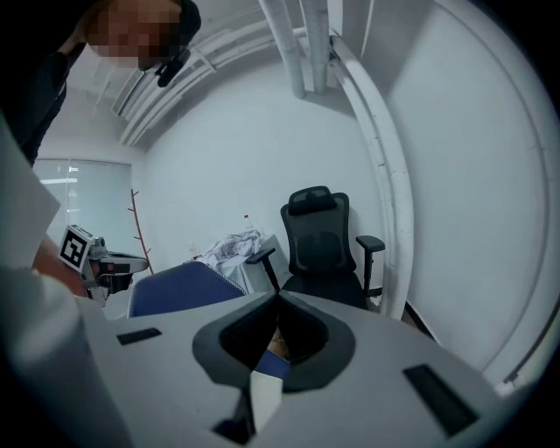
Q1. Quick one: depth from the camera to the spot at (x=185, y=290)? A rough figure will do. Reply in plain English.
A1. By my estimate, the spot at (x=185, y=290) is 39 cm from the camera.

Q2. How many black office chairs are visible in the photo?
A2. One.

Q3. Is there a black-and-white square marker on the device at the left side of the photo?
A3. Yes, there is.

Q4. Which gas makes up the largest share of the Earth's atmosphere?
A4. Nitrogen.

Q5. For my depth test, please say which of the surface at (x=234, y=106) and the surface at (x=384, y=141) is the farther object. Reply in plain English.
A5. Comparing how far the surface at (x=234, y=106) and the surface at (x=384, y=141) are from the camera, the farther is the surface at (x=234, y=106).

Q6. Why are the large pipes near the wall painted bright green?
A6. The large pipes near the wall are white, not bright green.

